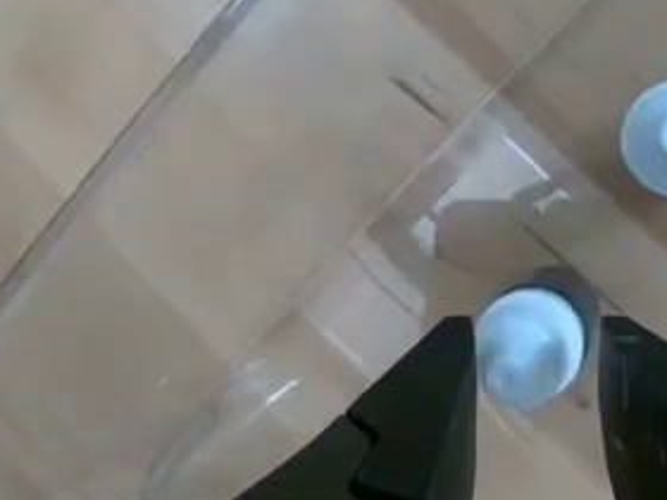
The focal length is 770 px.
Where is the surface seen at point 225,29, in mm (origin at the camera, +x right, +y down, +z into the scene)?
(-23, -49, 176)

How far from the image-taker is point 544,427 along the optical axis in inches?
6.30

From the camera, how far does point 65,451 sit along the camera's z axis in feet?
0.687

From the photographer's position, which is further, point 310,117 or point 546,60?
point 310,117

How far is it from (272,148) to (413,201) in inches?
1.36

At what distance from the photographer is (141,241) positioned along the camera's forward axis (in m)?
0.192

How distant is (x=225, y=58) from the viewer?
0.580 feet

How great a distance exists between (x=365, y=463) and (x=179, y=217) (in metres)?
0.129

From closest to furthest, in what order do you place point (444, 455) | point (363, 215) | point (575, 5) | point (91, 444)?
point (444, 455) → point (575, 5) → point (363, 215) → point (91, 444)

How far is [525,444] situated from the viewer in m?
0.162

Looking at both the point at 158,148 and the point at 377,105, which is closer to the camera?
the point at 377,105

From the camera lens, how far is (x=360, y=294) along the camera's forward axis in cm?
17.2

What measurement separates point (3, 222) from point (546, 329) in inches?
5.79

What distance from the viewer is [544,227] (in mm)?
154

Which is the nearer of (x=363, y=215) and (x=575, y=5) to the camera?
(x=575, y=5)

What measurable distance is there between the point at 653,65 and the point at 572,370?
6.5 cm

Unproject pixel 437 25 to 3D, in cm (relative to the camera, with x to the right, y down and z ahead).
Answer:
(2.2, -4.7, 15.7)

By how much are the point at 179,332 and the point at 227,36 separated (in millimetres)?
70

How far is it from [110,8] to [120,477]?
11.4 centimetres

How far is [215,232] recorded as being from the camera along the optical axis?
7.26 inches

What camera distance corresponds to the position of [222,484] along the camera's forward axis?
0.632ft

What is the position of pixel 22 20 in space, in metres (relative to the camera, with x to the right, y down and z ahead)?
(-0.073, -0.055, 0.196)

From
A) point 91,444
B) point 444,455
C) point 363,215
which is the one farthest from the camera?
point 91,444
